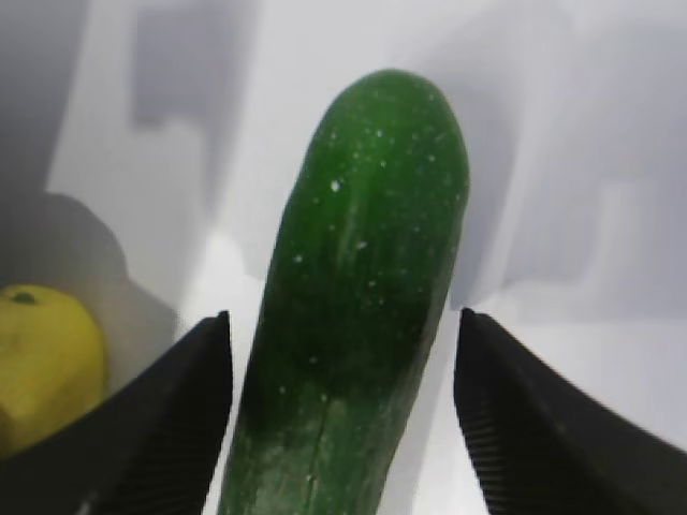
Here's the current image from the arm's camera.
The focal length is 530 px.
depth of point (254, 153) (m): 0.151
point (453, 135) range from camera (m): 0.111
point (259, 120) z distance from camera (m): 0.150
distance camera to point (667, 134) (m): 0.134
